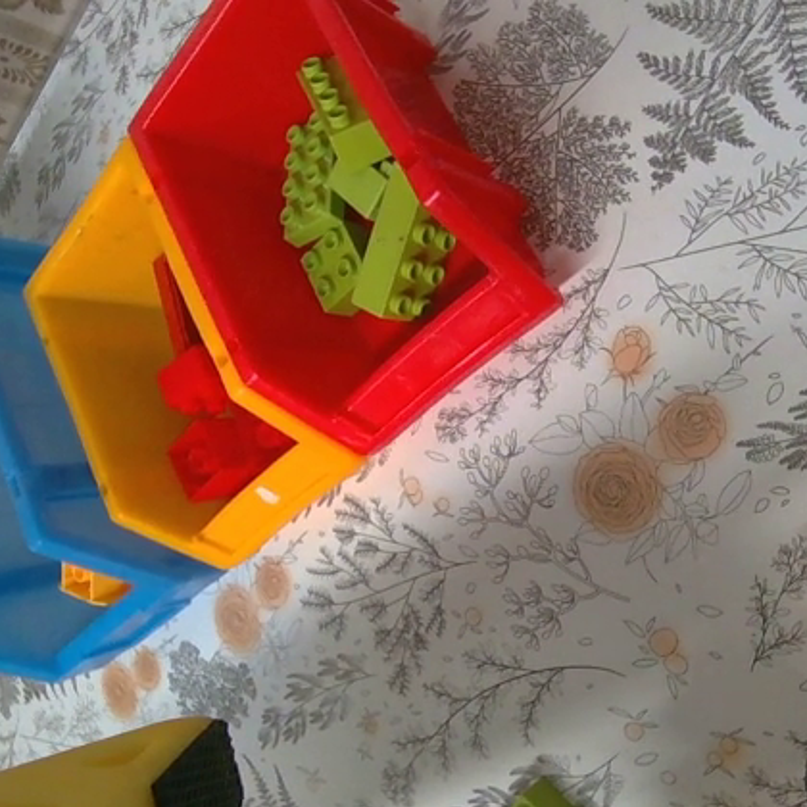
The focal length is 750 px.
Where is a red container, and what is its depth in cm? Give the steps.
Pixel: (360, 375)
Endpoints: (197, 284), (458, 129)
Span in pixels = √((458 - 197)² + (284 - 129)²) = 304 px
Real span ≈ 13.0 cm
Depth = focal length × real span / span in pixels = 750 × 13.0 / 304 = 32.1 cm
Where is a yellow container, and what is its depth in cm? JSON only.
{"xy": [95, 302], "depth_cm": 41.5}
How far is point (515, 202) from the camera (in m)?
0.312
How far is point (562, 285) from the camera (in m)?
0.318
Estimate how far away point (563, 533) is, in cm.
32.7
